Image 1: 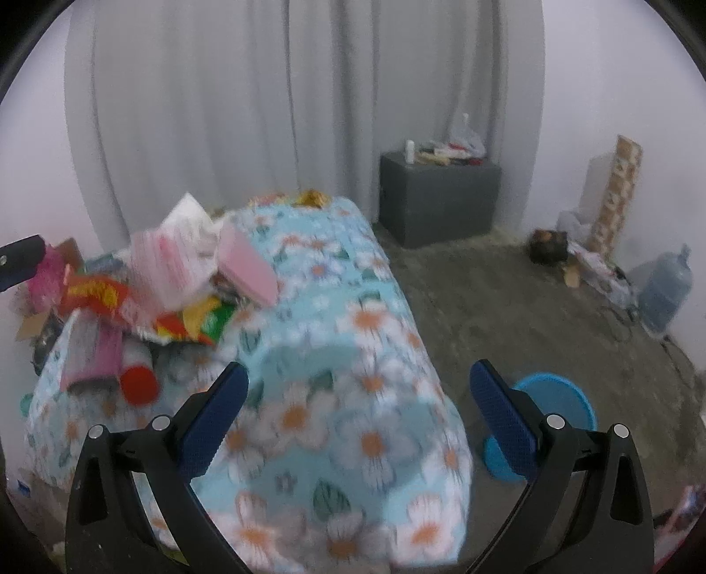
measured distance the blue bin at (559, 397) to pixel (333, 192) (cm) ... 114.1
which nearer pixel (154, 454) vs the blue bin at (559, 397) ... pixel (154, 454)
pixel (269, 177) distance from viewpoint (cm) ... 107.5
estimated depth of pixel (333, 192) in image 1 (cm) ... 116.5
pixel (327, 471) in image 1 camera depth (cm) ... 15.9
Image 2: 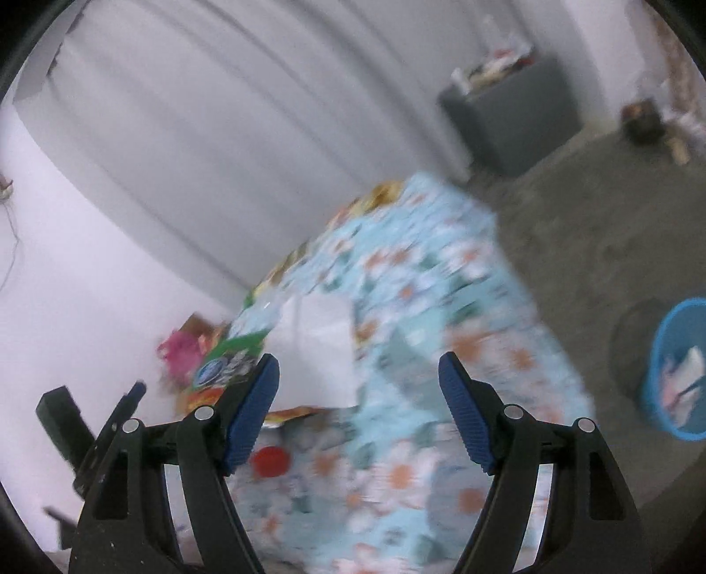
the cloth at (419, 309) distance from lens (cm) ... 25.9
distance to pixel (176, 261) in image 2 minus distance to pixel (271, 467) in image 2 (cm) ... 83.2
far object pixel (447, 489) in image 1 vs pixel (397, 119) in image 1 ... pixel (397, 119) in image 1
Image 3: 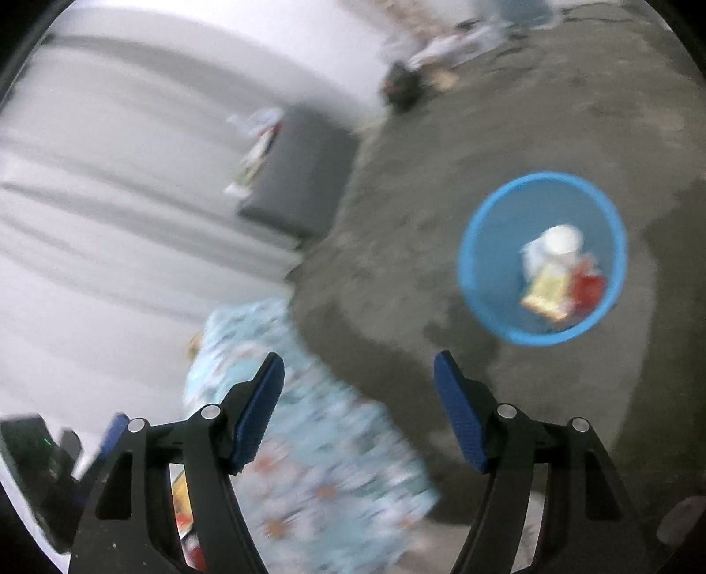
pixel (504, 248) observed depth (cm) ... 46.2
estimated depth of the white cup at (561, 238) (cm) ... 37.7
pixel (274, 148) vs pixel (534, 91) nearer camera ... pixel (534, 91)
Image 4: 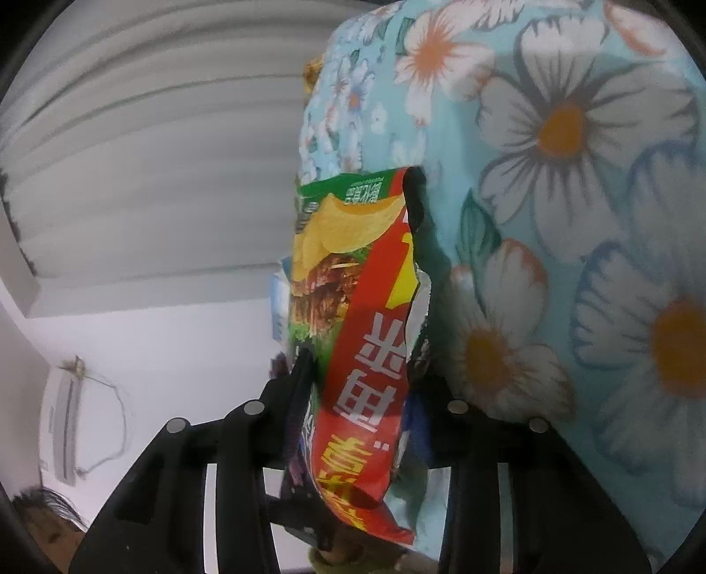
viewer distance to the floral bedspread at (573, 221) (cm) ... 4.1
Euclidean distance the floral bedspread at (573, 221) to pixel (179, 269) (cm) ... 148.8
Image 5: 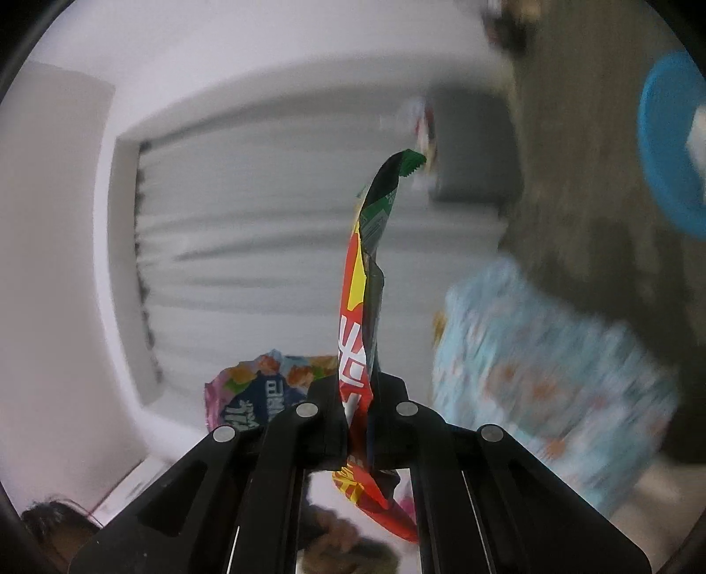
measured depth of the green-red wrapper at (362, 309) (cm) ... 8.5
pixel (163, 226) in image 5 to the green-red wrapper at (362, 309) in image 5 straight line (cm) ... 188.0
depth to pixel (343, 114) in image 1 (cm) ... 98.9
